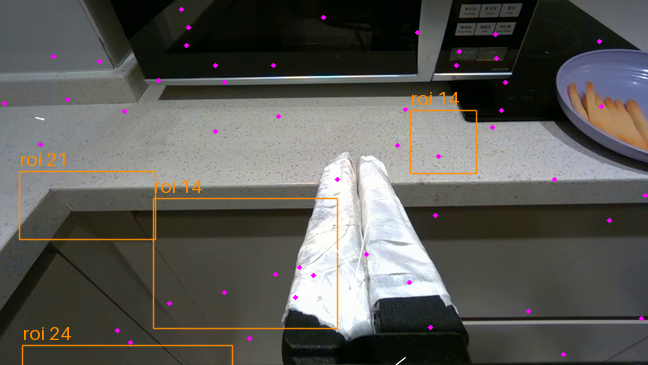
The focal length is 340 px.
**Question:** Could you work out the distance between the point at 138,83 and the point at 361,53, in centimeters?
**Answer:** 32.6

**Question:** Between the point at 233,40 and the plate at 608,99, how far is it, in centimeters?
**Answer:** 45.9

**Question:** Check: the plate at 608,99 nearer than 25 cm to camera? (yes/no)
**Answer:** No

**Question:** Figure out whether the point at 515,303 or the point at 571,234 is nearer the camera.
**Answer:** point at 571,234

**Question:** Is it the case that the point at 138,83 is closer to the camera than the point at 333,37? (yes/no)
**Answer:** No

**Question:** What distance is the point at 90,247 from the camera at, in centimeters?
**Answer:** 45.5

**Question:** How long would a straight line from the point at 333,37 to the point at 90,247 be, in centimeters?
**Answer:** 42.4

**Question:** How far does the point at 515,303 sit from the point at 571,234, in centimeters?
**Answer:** 20.3

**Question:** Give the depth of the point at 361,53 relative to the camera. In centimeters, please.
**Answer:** 42.2

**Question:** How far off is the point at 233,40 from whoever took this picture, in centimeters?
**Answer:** 41.7

